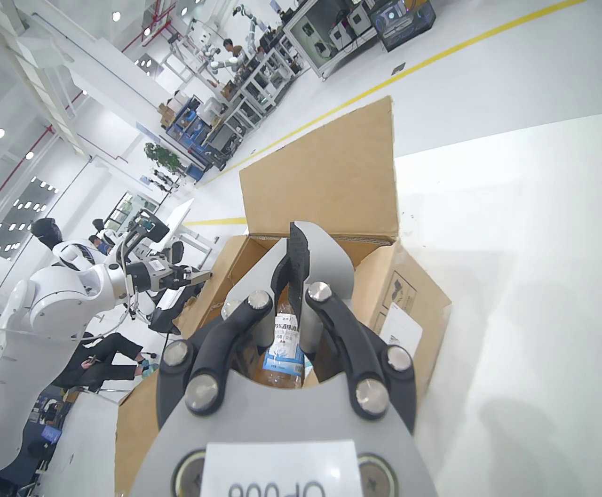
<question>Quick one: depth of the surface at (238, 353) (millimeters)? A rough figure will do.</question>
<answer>72 millimetres</answer>
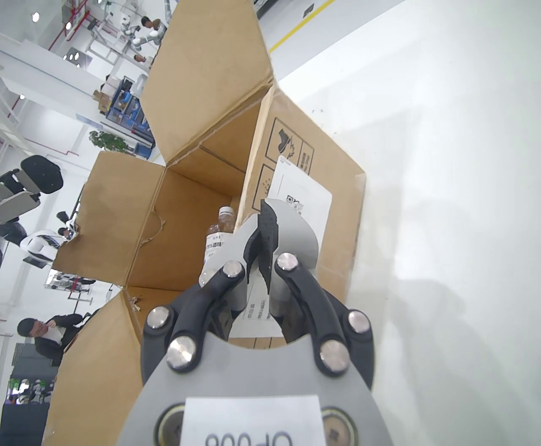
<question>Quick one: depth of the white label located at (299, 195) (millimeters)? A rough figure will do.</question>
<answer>155 millimetres</answer>
